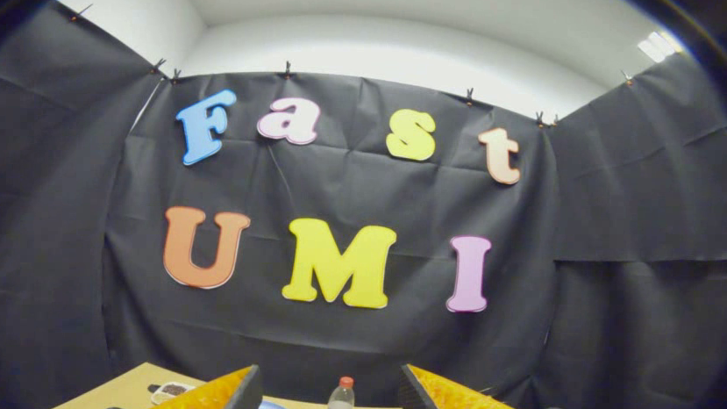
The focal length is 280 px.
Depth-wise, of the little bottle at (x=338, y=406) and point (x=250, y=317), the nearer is the little bottle at (x=338, y=406).
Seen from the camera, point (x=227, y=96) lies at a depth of 105 cm.
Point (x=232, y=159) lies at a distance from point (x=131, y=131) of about 57 cm.
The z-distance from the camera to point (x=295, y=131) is 103 cm.
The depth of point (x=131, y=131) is 90 cm.
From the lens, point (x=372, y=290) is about 92 cm away.
